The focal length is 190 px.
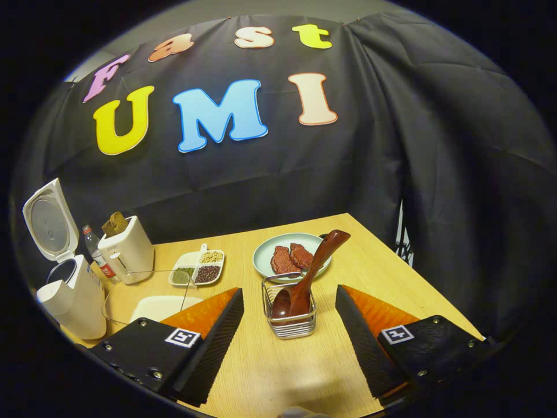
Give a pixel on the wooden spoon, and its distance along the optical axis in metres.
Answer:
(313, 270), 0.217 metres

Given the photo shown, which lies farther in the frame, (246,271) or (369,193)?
(369,193)

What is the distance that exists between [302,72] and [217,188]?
0.673 meters

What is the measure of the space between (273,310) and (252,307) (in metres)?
0.092

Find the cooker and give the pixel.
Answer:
(69, 293)

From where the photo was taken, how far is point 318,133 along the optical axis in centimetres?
68.7

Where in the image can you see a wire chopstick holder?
(289, 313)

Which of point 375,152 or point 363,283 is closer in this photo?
point 363,283

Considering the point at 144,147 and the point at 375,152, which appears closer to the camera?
the point at 144,147

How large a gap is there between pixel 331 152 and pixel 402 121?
369 millimetres

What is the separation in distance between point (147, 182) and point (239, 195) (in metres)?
0.397

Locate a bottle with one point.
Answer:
(94,252)

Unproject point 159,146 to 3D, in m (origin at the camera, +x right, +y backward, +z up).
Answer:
(-0.462, -0.582, 0.278)

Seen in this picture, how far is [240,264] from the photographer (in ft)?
1.520

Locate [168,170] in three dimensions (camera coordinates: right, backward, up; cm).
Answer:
(-42.6, -62.1, 16.8)

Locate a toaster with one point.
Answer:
[127, 254]

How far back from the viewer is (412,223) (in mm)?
673

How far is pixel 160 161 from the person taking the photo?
60.1cm

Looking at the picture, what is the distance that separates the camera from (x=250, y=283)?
1.275 feet

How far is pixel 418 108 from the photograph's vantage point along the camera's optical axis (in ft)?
1.619

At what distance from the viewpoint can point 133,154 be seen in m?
0.557

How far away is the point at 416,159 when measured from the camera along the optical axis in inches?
22.75
